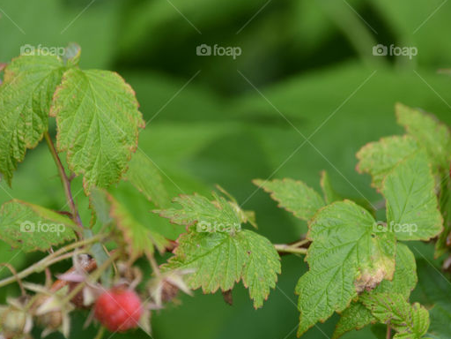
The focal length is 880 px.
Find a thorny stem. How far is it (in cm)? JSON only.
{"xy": [64, 180], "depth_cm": 27.0}
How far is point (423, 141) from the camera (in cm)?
31.3
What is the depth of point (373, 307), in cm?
27.4
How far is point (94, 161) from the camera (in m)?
0.27
